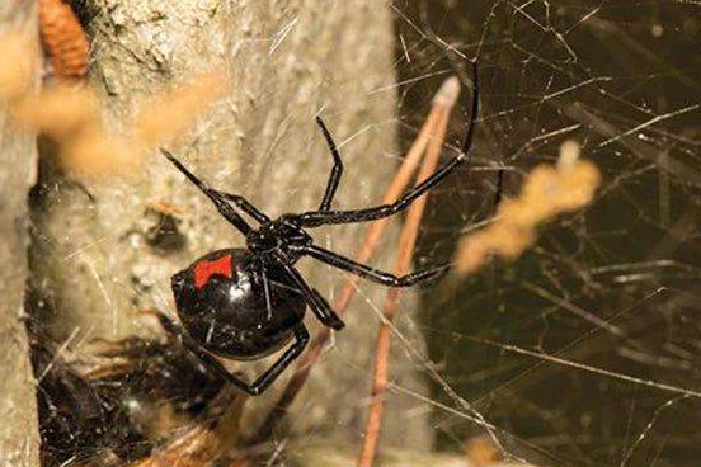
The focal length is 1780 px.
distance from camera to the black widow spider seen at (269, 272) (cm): 13.1
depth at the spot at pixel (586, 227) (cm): 15.9
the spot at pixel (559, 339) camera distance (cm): 16.2
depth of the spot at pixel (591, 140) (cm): 14.9
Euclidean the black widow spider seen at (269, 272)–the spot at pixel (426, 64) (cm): 2.5
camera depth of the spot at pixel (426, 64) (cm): 14.5
